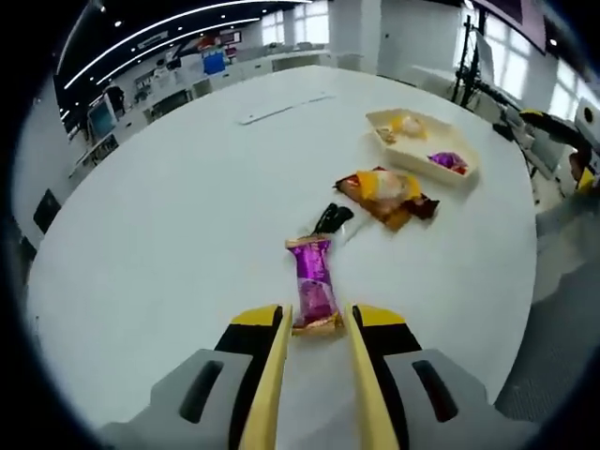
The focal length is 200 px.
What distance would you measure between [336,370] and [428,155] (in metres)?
0.320

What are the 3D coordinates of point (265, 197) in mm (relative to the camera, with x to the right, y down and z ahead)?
(-58, -29, 228)

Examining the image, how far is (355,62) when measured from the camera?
9.922 feet

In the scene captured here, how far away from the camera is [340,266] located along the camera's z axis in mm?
171

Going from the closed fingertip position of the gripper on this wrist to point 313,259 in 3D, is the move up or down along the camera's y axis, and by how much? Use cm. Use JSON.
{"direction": "up", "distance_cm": 2.2}

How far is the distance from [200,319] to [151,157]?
43.1cm

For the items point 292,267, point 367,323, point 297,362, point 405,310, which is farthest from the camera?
point 292,267

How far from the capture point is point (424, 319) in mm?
135

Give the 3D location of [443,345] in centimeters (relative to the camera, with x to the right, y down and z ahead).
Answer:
(11.0, 10.5, 11.7)

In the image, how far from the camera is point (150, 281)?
0.158 m

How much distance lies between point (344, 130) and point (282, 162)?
0.140 meters

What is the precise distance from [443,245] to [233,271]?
214mm

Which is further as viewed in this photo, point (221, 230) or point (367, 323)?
point (221, 230)

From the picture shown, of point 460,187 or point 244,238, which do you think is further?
point 460,187

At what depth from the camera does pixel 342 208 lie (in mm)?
199

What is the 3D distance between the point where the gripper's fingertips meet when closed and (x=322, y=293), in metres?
0.014

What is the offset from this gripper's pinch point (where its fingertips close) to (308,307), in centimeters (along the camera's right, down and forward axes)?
(-0.2, 0.9, 0.7)

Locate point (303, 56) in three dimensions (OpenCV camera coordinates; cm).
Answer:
(-17.5, -252.9, 224.2)

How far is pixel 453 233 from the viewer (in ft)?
0.610

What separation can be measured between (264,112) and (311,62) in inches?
110.50

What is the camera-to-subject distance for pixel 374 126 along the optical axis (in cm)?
31.2

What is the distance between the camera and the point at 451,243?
0.178m

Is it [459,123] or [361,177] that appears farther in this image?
[459,123]

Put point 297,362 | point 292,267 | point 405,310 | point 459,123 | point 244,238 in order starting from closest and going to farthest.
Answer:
point 297,362 → point 405,310 → point 292,267 → point 244,238 → point 459,123

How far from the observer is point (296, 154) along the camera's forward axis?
0.925 ft

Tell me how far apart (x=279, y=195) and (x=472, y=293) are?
23.9 cm

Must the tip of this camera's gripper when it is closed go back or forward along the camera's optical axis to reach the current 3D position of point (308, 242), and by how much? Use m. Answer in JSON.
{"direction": "forward", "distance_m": 0.041}
